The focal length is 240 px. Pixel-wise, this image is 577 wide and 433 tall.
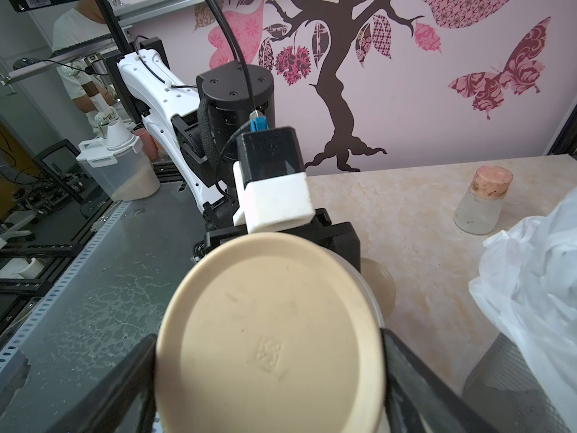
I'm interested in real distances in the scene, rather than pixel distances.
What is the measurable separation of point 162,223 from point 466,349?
0.686 m

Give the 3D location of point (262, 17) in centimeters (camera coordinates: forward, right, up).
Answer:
(52.1, -5.9, 41.3)

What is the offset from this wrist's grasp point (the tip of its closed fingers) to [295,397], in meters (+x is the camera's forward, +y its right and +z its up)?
(-0.015, 0.009, -0.007)

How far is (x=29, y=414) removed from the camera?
0.374 meters

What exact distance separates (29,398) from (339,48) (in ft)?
2.859

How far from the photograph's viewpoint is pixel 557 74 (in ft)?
1.831

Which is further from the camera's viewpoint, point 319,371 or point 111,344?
point 111,344

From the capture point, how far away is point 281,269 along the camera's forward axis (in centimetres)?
9.4

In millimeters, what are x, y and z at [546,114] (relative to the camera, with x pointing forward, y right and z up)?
(613, 605, 224)

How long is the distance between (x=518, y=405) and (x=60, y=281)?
823 mm

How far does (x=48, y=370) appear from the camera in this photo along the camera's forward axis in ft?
1.374

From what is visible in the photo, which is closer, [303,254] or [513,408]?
[303,254]

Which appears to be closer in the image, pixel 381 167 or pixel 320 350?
pixel 320 350

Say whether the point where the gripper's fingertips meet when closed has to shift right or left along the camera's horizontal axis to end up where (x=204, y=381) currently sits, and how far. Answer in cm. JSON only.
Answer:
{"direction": "left", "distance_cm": 2.2}

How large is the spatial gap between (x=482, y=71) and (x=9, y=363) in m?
1.123

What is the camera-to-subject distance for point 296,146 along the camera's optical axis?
139 mm

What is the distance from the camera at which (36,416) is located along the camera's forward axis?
0.372 meters

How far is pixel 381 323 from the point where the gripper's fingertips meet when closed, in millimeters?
58

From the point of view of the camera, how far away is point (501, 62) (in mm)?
549

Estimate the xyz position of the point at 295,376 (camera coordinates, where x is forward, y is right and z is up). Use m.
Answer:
(0.083, 0.002, -0.050)

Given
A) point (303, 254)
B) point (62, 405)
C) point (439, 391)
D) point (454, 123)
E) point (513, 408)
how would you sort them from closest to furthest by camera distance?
1. point (439, 391)
2. point (303, 254)
3. point (513, 408)
4. point (62, 405)
5. point (454, 123)

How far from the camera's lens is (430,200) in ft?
1.908

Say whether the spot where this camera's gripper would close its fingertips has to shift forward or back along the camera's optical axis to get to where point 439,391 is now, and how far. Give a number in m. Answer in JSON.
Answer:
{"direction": "back", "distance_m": 0.028}

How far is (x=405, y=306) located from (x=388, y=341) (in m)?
0.384

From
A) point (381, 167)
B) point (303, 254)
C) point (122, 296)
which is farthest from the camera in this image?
point (381, 167)

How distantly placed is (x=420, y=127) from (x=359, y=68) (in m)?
0.224

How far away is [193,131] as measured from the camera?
29.9 cm
